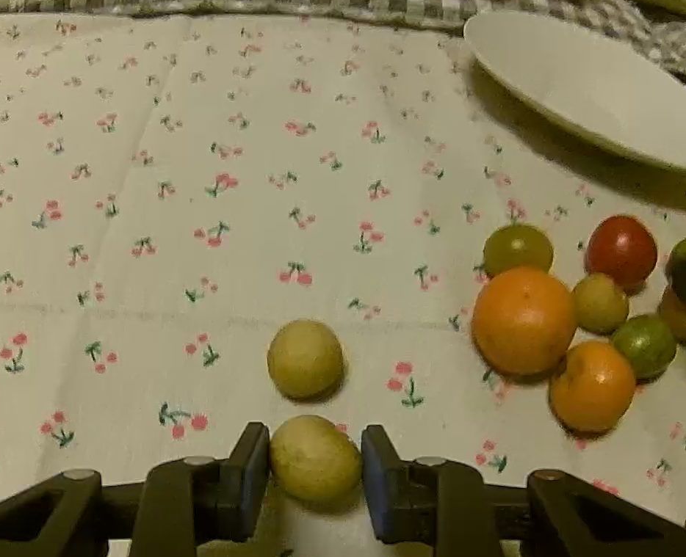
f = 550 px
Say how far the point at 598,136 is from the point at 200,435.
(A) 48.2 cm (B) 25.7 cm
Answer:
(B) 25.7 cm
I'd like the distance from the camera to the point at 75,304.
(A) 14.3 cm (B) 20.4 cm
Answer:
(B) 20.4 cm
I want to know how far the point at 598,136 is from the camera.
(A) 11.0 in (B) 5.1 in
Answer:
(A) 11.0 in
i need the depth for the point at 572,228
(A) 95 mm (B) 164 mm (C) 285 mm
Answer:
(C) 285 mm
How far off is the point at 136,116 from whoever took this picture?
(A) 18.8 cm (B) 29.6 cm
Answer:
(B) 29.6 cm
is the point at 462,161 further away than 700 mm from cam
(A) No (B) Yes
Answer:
(A) No
